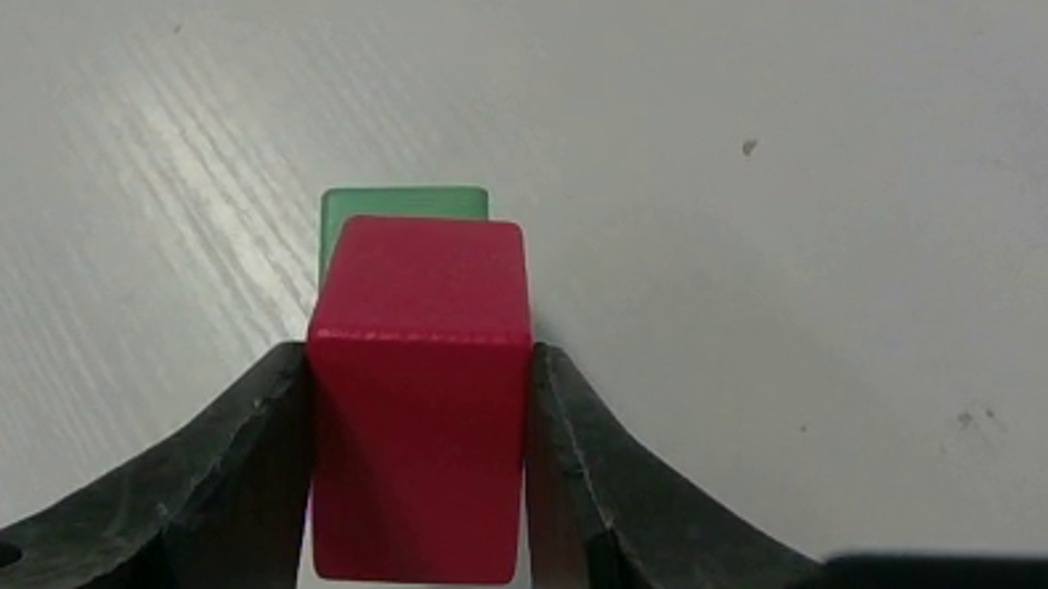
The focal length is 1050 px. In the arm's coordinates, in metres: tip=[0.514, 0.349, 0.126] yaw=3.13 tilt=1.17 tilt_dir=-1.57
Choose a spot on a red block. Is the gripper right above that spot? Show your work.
Red block: pixel (420, 393)
Spot straight below the gripper: (417, 370)
Error right in the image ≈ 0.001 m
Error up in the image ≈ -0.004 m
Image right, in the arm's axes = (cos(yaw), sin(yaw)) = (cos(3.13), sin(3.13)) = (-1.000, 0.012)
Image up, in the arm's axes = (-sin(yaw), cos(yaw)) = (-0.012, -1.000)
Move = error right × image right + error up × image up = 0.001 × (-1.000, 0.012) + (-0.004) × (-0.012, -1.000) = (-0.001, 0.004) m
Goal = tip + move = (0.514, 0.349) + (-0.001, 0.004) = (0.513, 0.353) m
Distance to move = √((-0.001)² + 0.004²) = 0.004 m
Lined up (within 0.02 m)? 0.004 < 0.02, so yes
